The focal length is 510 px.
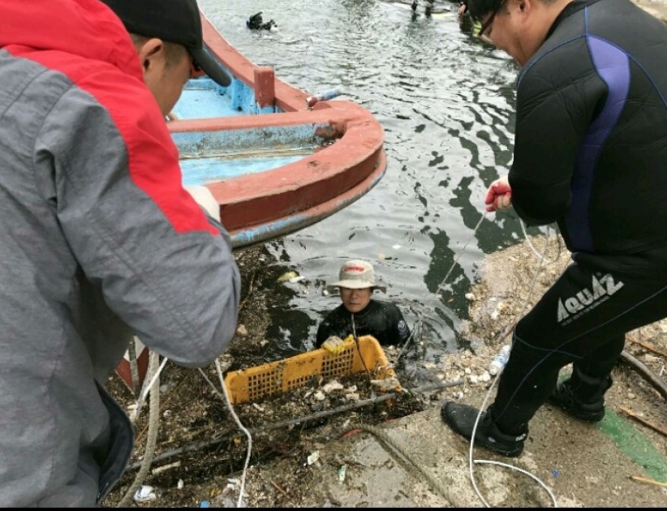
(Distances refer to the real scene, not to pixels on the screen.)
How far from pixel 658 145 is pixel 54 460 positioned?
212 cm

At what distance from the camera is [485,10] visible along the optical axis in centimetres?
194

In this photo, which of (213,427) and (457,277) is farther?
(457,277)

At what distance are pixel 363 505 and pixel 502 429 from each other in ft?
2.90

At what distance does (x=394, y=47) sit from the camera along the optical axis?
13487 millimetres

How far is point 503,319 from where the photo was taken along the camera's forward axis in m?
4.74

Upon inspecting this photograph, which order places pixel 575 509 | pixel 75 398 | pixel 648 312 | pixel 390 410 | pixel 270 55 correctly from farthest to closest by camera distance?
pixel 270 55
pixel 390 410
pixel 648 312
pixel 575 509
pixel 75 398

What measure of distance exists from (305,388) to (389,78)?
906 centimetres

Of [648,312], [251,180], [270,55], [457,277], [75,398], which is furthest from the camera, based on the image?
[270,55]

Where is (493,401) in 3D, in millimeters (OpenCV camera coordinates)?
(974, 890, 3085)

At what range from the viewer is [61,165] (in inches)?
32.8

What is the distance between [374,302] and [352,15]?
14.9m

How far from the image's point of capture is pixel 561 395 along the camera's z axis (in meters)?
3.18

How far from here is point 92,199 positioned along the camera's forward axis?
0.87 m

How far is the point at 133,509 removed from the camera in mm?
1231

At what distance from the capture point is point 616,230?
2046mm

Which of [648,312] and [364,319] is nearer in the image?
[648,312]

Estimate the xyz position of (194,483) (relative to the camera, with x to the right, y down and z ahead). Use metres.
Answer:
(-0.76, 1.25, 2.79)

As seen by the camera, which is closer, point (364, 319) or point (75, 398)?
point (75, 398)

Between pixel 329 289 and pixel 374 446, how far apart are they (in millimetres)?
2491

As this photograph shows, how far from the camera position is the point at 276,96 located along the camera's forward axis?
483 centimetres

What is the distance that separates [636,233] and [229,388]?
238 centimetres

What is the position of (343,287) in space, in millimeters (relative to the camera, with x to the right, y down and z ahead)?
(81, 256, 4054)
